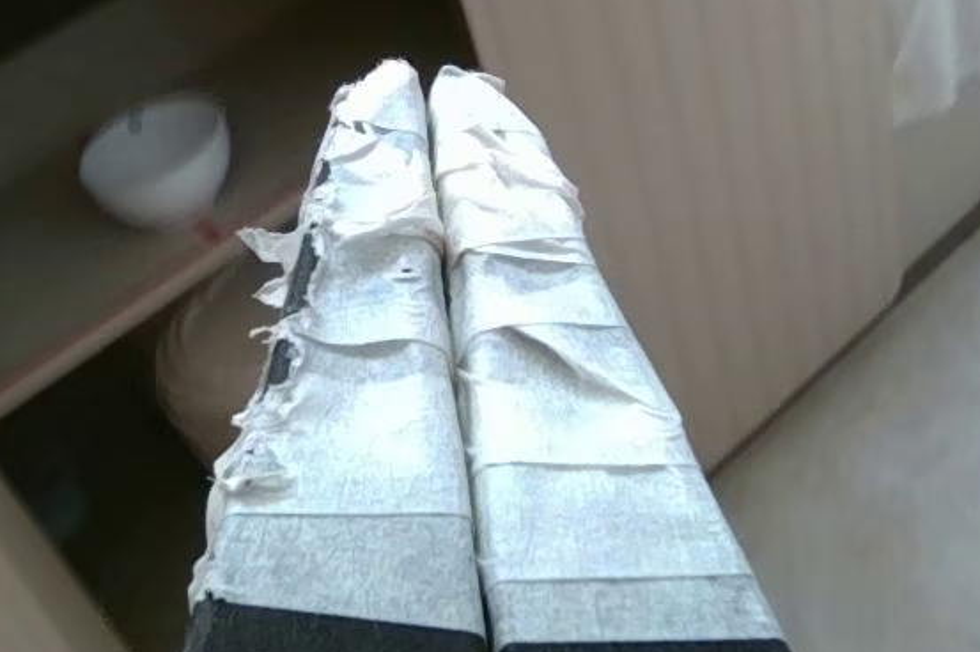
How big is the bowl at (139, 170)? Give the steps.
Physical span ≈ 11.8 cm
Edge pixels: (86, 187), (229, 144)
Span in pixels = √((229 - 86)² + (187 - 144)²) = 149 px
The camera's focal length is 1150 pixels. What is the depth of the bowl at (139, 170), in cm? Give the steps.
Depth = focal length × physical span / span in pixels = 1150 × 11.8 / 149 = 91.1 cm
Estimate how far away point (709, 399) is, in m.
1.058
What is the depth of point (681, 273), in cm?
96.3
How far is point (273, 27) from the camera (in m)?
1.114
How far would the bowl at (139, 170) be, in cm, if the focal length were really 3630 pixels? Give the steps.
Depth = focal length × physical span / span in pixels = 3630 × 11.8 / 149 = 287.5 cm
